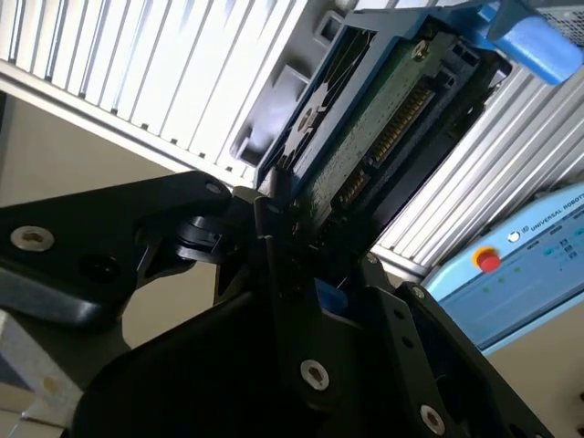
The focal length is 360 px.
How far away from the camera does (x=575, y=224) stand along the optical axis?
50.7 cm

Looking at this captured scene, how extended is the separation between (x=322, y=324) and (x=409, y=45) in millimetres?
89

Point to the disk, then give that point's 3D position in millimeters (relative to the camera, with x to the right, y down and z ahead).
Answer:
[383,127], at (28, -27, 108)

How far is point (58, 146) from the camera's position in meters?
1.31

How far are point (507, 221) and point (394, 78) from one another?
485 mm

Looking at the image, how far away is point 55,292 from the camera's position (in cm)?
6.2

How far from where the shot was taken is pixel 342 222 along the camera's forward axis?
11.6 centimetres

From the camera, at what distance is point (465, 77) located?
9.7cm

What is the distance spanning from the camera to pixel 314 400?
6.3 cm

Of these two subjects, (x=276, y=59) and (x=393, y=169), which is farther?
(x=276, y=59)

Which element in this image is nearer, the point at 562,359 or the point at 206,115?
the point at 206,115

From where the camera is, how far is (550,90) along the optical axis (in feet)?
1.46

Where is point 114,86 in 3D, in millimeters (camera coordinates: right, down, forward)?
(-222, -165, 452)

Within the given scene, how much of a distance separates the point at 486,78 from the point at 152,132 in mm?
460

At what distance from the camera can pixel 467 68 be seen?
9.6 cm

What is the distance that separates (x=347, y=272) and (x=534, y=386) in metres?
2.56

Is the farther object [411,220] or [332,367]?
[411,220]

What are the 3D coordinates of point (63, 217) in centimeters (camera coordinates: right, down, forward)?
(-4.8, 0.0, 7.6)
